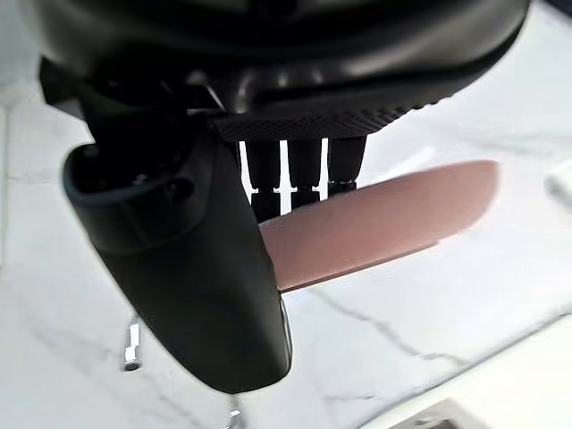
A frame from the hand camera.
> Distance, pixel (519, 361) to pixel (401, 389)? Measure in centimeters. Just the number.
18.1
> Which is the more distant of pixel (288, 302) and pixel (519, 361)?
pixel (288, 302)
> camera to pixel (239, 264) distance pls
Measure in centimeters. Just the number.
6.1
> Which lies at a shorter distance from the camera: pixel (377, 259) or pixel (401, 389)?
pixel (377, 259)
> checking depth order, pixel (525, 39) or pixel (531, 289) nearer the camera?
pixel (531, 289)
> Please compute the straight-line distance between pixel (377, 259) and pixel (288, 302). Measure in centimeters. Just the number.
48.4
